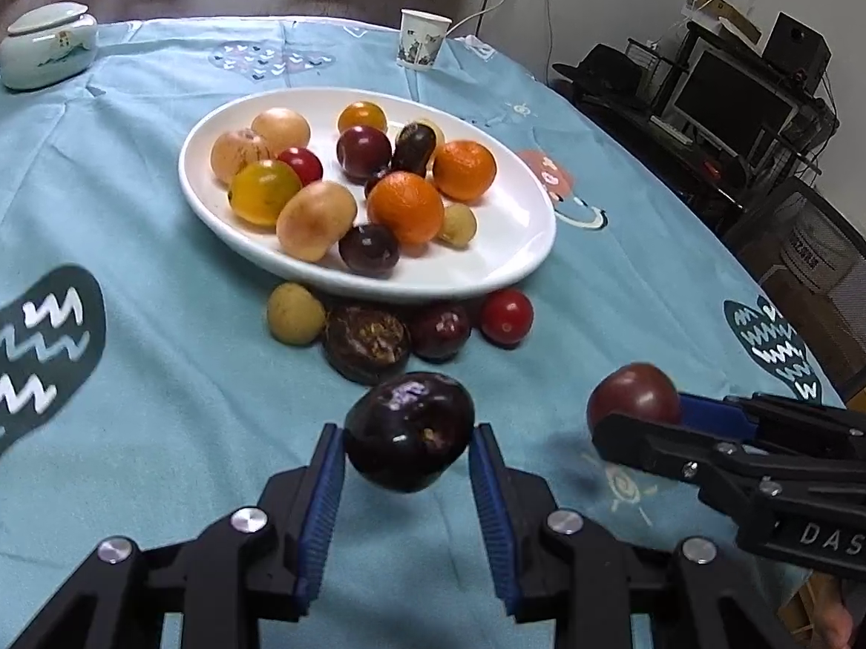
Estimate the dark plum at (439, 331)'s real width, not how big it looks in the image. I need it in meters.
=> 0.029 m
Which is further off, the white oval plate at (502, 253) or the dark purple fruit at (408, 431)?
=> The white oval plate
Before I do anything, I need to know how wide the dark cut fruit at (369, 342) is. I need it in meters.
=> 0.039 m
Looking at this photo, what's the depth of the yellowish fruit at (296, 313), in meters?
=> 0.204 m
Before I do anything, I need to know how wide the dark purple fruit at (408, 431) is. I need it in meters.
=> 0.036 m
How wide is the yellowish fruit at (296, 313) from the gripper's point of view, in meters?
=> 0.029 m
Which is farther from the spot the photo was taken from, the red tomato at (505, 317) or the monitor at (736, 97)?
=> The monitor
